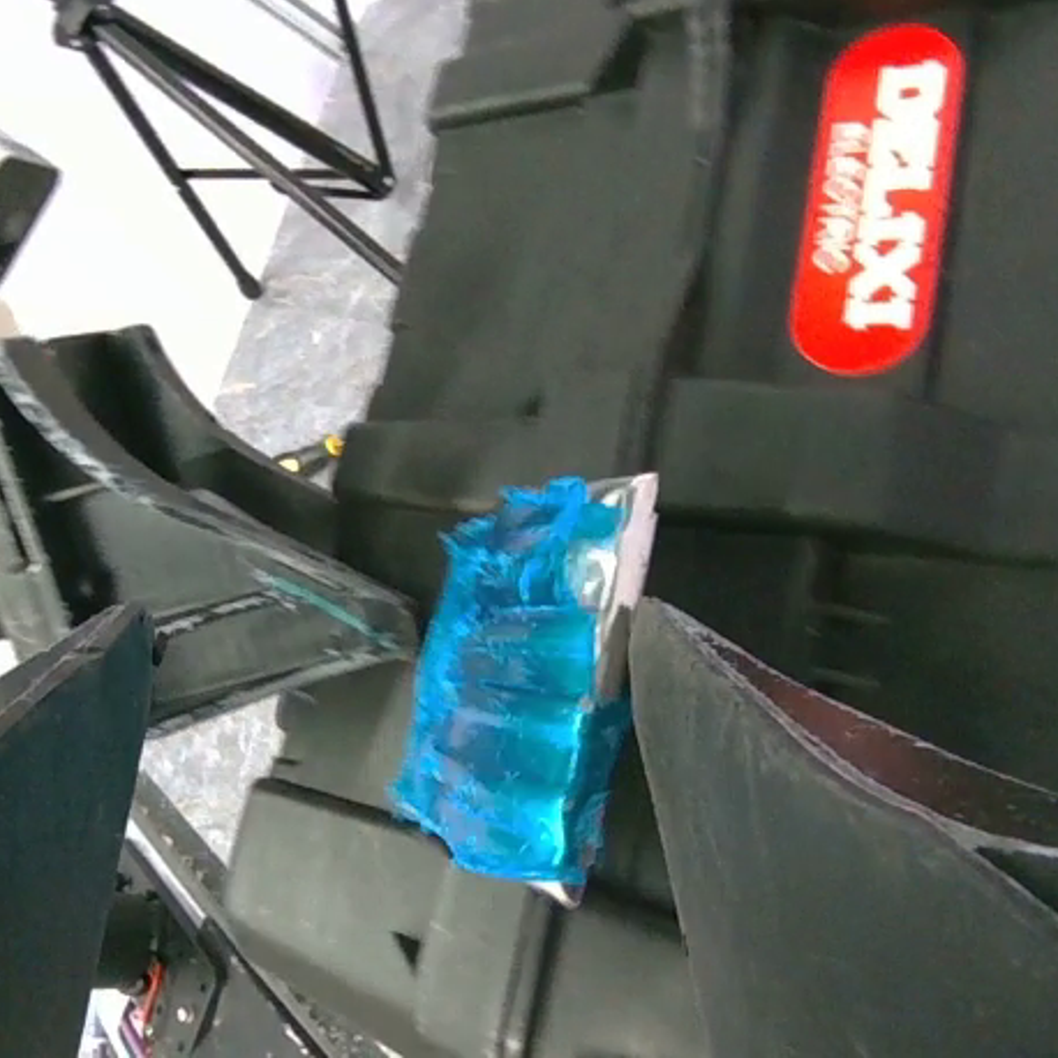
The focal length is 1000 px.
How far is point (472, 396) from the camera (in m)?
0.263
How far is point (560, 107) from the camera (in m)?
0.272
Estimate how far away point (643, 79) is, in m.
0.232
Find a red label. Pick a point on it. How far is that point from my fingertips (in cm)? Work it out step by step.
Where the fingertips would meet: pixel (389, 622), depth ≈ 14.9 cm
Red label: pixel (895, 88), depth ≈ 20.7 cm
Forward = object depth - fingertip depth = 20.7 - 14.9 = 5.8 cm
Right of the fingertips ≈ 10.5 cm
Down from the fingertips ≈ -10.4 cm
Total distance = sqrt(forward^2 + right^2 + down^2) = sqrt(5.8^2 + 10.5^2 + (-10.4)^2) = 15.9 cm
